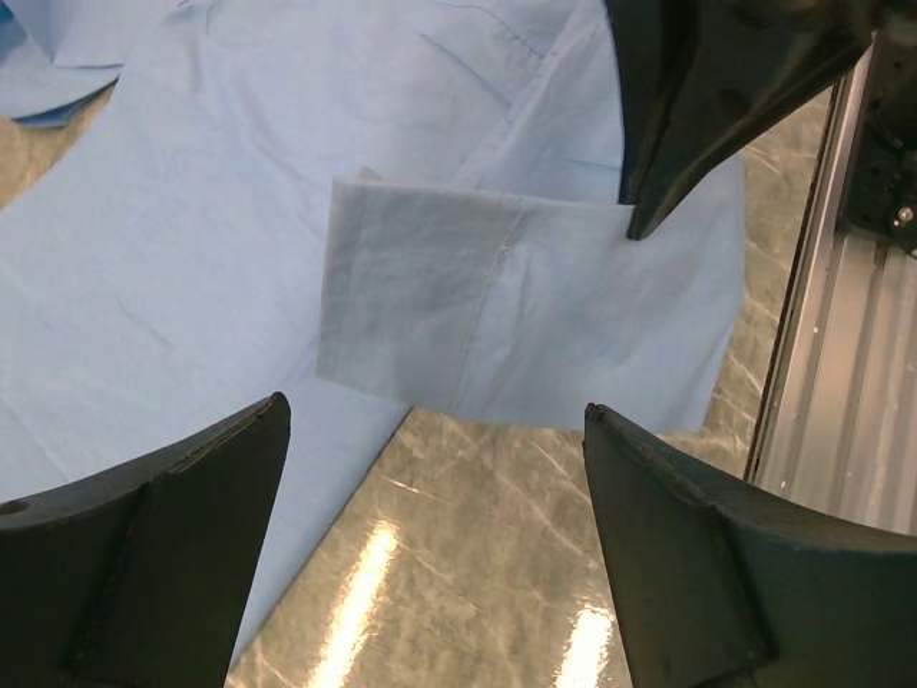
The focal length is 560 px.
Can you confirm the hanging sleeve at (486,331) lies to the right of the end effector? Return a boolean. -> True
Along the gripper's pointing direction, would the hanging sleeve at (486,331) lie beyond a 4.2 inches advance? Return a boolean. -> False
